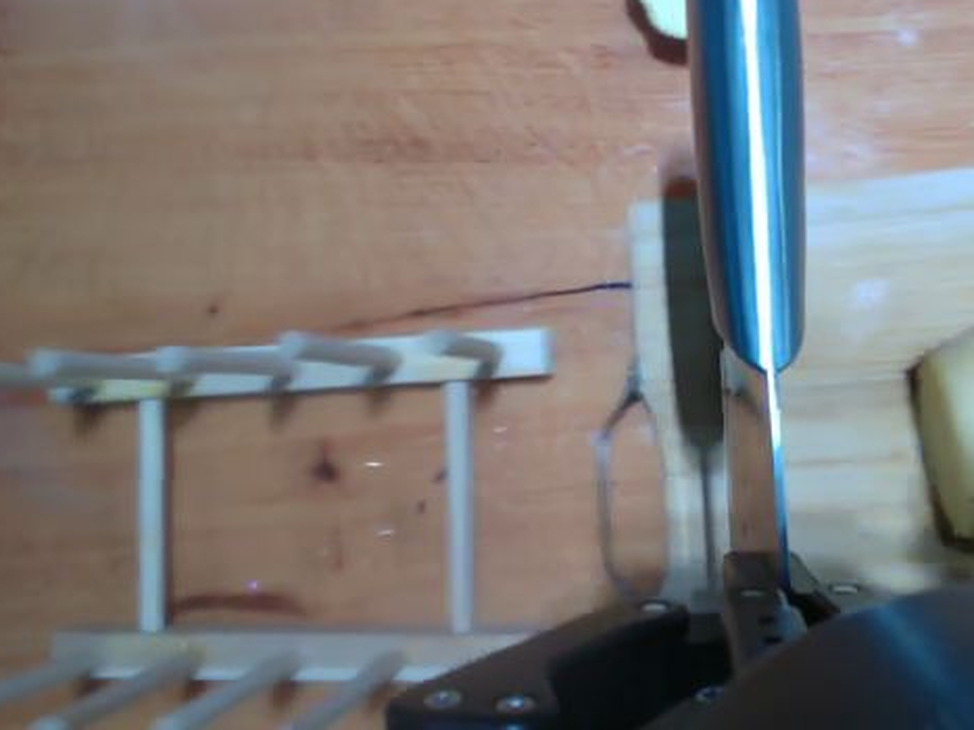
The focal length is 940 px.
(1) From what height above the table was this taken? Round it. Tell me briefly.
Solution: The camera is 40 centimetres above the table.
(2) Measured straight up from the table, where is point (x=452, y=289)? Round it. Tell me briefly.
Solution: Measured up from the table, point (x=452, y=289) is at 0 centimetres.
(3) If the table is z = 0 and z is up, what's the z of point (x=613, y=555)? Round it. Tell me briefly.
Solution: Point (x=613, y=555) is 0 centimetres above the table.
